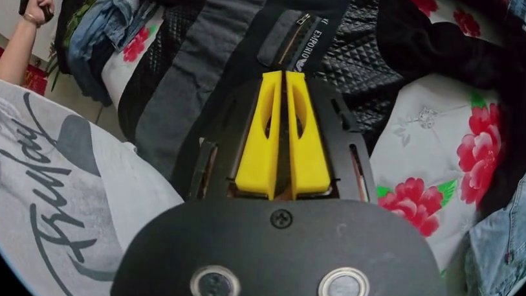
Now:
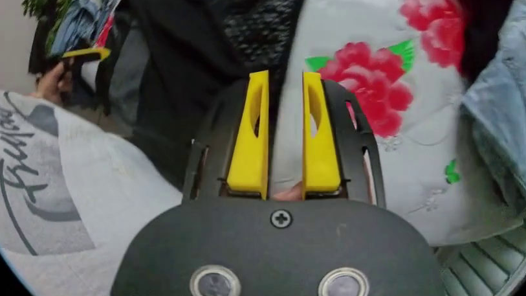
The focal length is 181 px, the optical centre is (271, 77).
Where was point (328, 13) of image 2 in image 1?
[401, 143]
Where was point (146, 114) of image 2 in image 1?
[180, 185]
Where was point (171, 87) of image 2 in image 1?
hidden
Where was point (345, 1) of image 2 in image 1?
[418, 132]
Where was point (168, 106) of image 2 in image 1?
hidden
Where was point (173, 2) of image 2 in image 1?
[230, 63]
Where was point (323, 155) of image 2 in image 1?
moved
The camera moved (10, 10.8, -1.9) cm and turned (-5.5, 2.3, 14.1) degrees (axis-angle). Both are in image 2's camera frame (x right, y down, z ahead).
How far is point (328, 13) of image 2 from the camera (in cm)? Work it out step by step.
In image 1: (401, 143)
Lens distortion: too large to triangulate
Estimated depth ≈ 22.4 cm
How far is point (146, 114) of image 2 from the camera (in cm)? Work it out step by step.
In image 1: (180, 185)
Lens distortion: too large to triangulate
Estimated depth ≈ 25.4 cm
